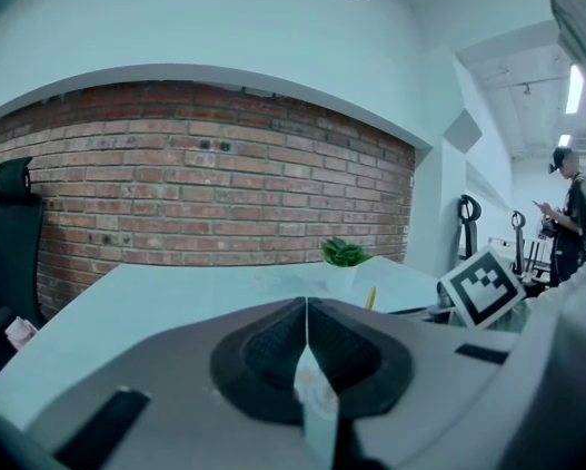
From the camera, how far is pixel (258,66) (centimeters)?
roughly 37.3 centimeters
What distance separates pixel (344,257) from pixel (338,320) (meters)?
roughly 0.386 meters
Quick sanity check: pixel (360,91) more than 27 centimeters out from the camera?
yes
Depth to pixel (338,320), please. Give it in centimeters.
roughly 8.0 centimeters
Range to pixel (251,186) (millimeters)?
roughly 589 millimeters
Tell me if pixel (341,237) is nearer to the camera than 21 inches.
no
